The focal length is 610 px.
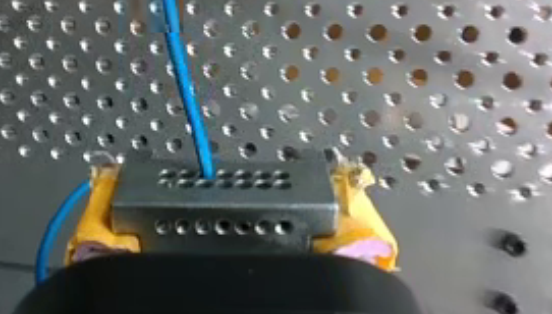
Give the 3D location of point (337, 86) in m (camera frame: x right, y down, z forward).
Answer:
(0.030, -0.034, 0.300)

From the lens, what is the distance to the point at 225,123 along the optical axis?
313mm

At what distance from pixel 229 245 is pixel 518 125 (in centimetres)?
21.3

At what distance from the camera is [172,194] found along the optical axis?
11.6 cm

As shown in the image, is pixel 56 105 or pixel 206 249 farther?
pixel 56 105

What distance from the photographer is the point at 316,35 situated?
297 mm

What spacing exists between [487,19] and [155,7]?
159 mm

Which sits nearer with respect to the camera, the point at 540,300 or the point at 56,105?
the point at 540,300

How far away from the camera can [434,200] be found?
0.991 feet

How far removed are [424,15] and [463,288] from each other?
0.434 feet

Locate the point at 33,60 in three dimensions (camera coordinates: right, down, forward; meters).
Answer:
(-0.133, -0.053, 0.326)

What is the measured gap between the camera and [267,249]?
0.116m

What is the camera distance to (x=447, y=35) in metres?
0.288

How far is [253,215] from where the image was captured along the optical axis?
0.114 m

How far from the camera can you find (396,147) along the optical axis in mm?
301

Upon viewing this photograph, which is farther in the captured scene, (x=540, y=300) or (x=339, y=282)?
(x=540, y=300)

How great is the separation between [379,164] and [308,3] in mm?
85

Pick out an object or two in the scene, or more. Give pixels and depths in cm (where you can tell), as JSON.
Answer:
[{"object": "grey connector", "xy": [221, 200], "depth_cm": 11.5}, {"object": "blue cable", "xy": [182, 56]}]
